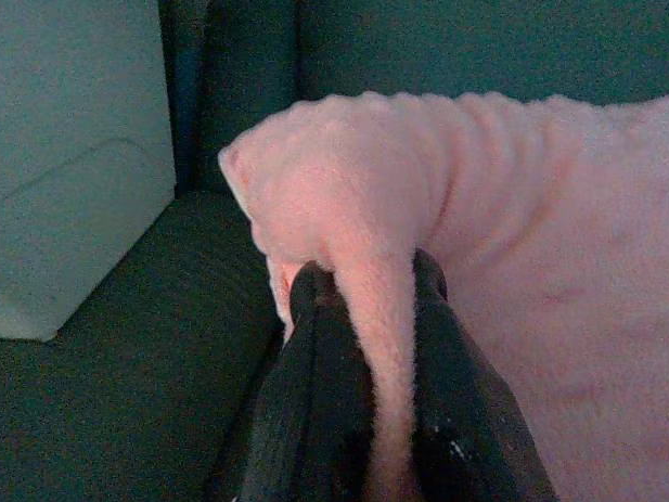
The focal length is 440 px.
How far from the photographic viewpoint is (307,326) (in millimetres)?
66

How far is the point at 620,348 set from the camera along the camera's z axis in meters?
0.10

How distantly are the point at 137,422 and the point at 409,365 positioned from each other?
12.59 inches

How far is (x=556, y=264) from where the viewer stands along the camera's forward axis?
113 millimetres

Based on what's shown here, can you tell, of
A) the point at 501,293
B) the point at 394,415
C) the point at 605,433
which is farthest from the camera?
the point at 501,293

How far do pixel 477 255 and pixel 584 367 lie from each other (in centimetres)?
3.6

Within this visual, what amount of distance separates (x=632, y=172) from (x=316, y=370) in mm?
117

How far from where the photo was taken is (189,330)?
39.0 cm

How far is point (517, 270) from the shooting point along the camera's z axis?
11.3cm

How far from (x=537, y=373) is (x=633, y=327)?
0.090 ft

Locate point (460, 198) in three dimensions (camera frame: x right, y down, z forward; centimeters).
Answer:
(3.4, -1.4, 11.8)

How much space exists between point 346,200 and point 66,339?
0.36 metres

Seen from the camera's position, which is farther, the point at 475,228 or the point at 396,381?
the point at 475,228

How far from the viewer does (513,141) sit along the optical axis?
0.415ft

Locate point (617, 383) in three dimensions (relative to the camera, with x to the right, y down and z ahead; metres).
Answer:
(0.059, 0.027, 0.090)

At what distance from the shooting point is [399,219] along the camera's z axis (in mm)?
79

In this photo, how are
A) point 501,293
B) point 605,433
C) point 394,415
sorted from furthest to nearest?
point 501,293 > point 605,433 > point 394,415

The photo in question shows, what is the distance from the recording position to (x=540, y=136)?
0.13 metres

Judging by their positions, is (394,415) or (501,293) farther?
(501,293)

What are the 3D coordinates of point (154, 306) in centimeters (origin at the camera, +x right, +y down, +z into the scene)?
(-16.1, 4.9, 39.4)

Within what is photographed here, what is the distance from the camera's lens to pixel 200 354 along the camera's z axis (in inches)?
14.97

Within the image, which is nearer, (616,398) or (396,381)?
(396,381)
